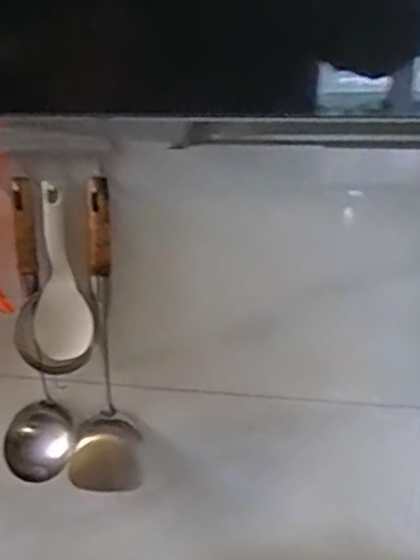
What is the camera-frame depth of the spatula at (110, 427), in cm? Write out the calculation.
Opposite edges: (106, 179), (104, 491)
Actual span across the line of sight ≈ 35.8 cm
Span in the image = sqrt((106 - 104)^2 + (491 - 179)^2) = 312 px
Focal length ≈ 650 px
Depth = focal length * actual span / span in the image = 650 * 35.8 / 312 = 74.6 cm
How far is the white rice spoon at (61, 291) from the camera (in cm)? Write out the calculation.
Opposite edges: (58, 183), (56, 360)
Actual span across the line of sight ≈ 19.7 cm
Span in the image = sqrt((58 - 56)^2 + (360 - 183)^2) = 177 px
Depth = focal length * actual span / span in the image = 650 * 19.7 / 177 = 72.3 cm
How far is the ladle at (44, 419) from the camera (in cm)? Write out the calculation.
Opposite edges: (31, 181), (29, 483)
Actual span across the line of sight ≈ 35.0 cm
Span in the image = sqrt((31 - 29)^2 + (483 - 181)^2) = 302 px
Depth = focal length * actual span / span in the image = 650 * 35.0 / 302 = 75.3 cm
